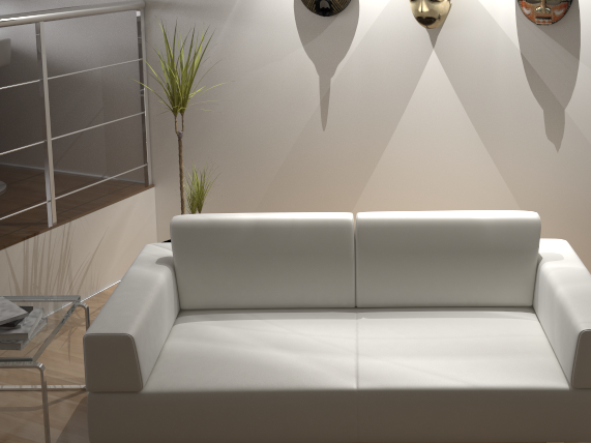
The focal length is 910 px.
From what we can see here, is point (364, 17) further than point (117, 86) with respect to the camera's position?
No

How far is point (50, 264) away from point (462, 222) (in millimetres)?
2113

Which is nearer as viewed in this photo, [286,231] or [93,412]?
[93,412]

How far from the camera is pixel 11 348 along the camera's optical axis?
339cm

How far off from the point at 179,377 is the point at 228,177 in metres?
1.94

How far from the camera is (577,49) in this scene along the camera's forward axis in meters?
3.87

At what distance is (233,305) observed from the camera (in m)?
3.66

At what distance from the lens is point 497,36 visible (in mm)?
4020

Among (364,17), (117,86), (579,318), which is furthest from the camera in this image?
(117,86)

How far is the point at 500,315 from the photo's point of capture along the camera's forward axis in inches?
139

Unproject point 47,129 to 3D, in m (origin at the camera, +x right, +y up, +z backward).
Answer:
(-1.20, 0.45, -4.43)

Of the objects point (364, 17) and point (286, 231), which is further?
point (364, 17)

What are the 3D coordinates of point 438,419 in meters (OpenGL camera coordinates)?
(0.47, -0.63, -3.07)

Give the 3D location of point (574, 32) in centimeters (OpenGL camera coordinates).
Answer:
(123, 82, -385)

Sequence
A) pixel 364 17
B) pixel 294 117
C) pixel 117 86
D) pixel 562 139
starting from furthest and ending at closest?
pixel 117 86, pixel 294 117, pixel 364 17, pixel 562 139

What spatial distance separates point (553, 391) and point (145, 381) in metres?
1.33

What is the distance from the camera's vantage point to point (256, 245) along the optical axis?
3621 millimetres

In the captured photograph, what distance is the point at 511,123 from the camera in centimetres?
411

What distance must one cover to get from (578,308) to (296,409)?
3.26ft

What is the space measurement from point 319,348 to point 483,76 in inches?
61.9

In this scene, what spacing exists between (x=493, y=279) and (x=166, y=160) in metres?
2.24

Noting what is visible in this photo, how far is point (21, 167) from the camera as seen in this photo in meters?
5.68

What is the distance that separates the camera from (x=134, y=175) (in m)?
5.28
